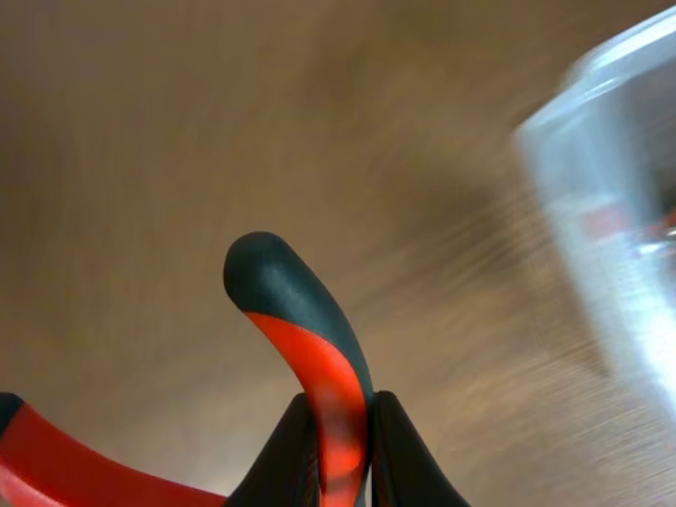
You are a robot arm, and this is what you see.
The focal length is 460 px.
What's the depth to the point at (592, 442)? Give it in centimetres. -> around 26.0 centimetres
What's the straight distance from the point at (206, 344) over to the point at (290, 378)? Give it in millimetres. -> around 53 millimetres
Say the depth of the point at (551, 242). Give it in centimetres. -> around 25.0 centimetres
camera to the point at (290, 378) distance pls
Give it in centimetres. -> around 26.7 centimetres
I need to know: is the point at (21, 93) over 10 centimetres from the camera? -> yep
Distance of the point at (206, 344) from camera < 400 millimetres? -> yep
